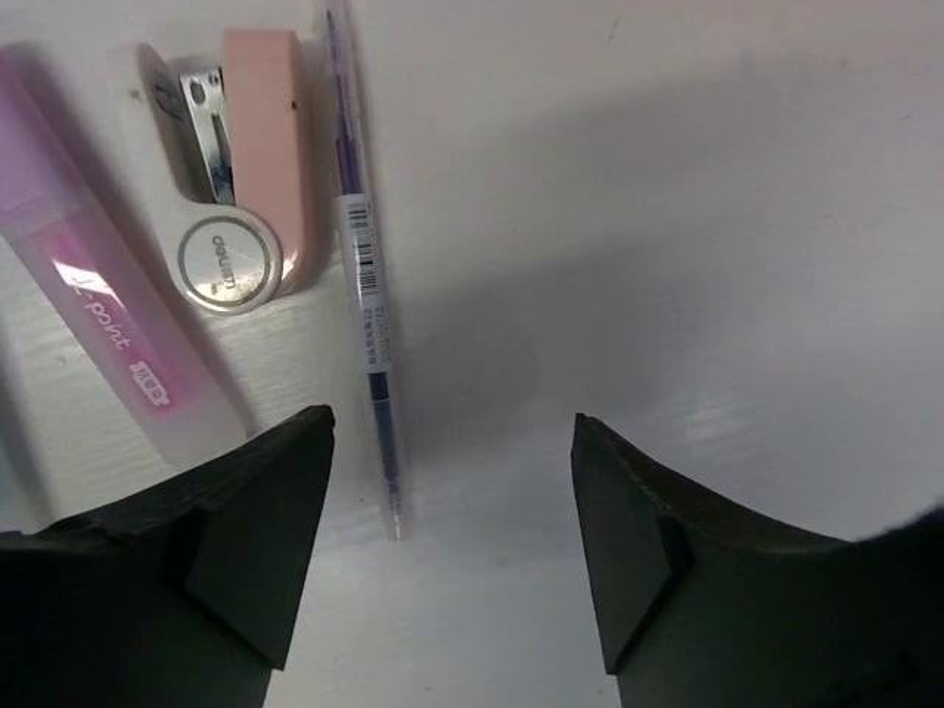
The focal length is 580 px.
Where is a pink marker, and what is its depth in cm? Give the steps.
Location: (56, 227)
Edge pixels: (47, 296), (126, 245)
Size in pixels = √((126 − 47)² + (296 − 245)²) = 94 px
Physical size ≈ 2.3 cm
Distance = focal length × physical size / size in pixels = 580 × 2.3 / 94 = 14.2 cm
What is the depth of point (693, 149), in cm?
16.2
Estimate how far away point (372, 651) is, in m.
0.188
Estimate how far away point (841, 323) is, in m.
0.176
